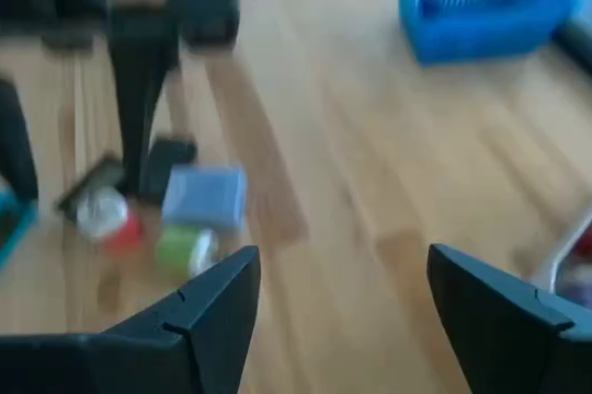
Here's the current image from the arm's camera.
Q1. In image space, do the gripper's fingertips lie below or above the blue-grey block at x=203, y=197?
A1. below

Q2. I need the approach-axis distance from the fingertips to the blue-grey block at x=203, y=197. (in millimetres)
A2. approximately 153 mm

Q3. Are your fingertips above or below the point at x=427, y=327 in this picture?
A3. above

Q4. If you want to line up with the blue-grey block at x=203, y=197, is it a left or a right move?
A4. left

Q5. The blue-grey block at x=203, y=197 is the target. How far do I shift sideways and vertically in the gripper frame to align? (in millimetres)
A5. left 96 mm; down 38 mm

